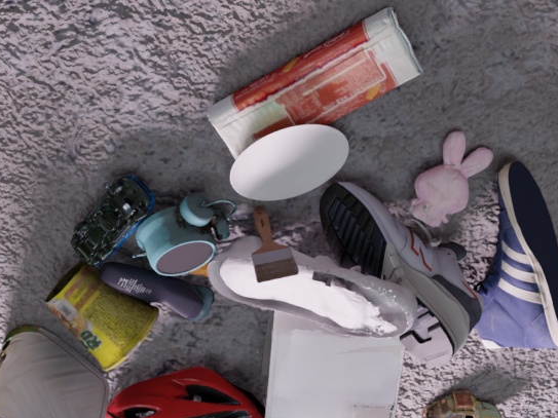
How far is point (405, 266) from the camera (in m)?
1.044
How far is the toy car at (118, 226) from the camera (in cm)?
106.5
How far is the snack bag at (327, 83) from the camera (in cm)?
99.8
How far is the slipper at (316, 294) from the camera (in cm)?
105.3
